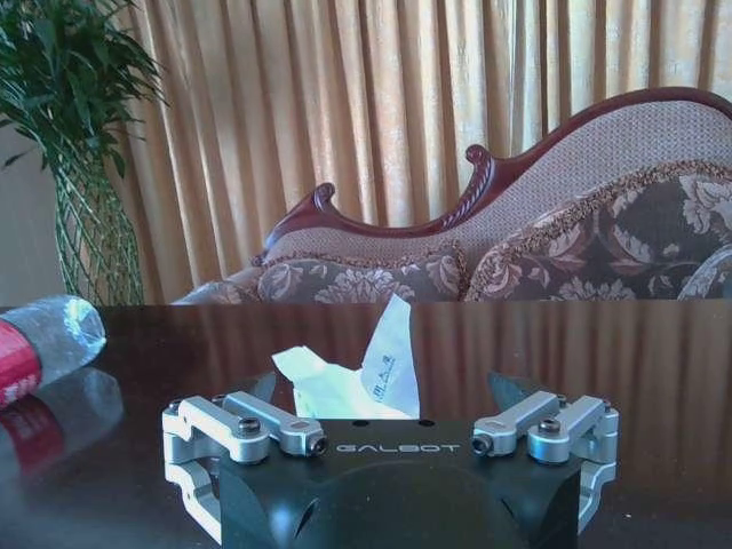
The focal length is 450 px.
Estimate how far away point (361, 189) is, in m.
2.192
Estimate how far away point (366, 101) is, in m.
2.068
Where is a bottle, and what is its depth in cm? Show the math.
Pixel: (52, 336)
Edges: (21, 306), (58, 378)
Size in the image = √((58 − 21)² + (378 − 306)²) = 81 px
Physical size ≈ 6.2 cm
Distance = focal length × physical size ÷ size in the image = 450 × 6.2 ÷ 81 = 34.4 cm
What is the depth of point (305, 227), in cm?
171.4
